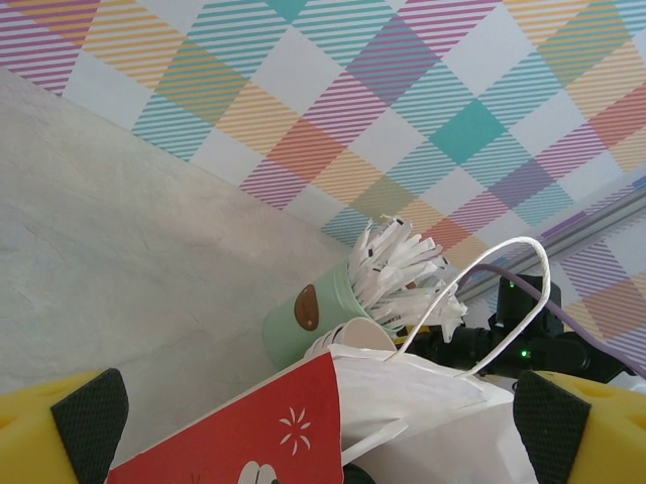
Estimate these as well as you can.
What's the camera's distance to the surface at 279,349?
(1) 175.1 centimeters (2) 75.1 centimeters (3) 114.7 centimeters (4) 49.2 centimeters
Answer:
4
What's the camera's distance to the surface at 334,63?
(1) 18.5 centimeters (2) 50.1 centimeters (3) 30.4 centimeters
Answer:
2
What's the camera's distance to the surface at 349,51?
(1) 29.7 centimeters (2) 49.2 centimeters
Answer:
2
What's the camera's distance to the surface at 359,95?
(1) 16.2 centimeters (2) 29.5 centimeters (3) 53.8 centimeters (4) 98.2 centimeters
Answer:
3
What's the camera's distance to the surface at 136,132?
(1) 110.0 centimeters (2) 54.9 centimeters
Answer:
2
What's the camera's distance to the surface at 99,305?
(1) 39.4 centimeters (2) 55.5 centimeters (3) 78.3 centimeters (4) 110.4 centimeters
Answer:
1
